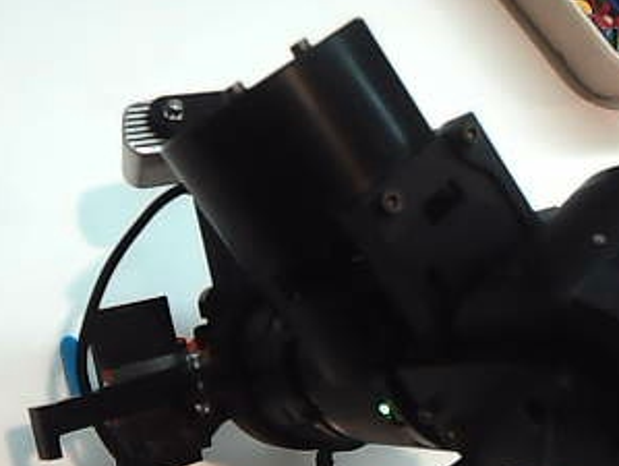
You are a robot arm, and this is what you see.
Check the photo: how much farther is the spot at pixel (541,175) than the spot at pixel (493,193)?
300 mm.
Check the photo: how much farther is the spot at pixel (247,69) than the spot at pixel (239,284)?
188 mm.
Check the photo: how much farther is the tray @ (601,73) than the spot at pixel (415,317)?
323 mm.
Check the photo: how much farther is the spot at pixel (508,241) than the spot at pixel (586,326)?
50 mm.
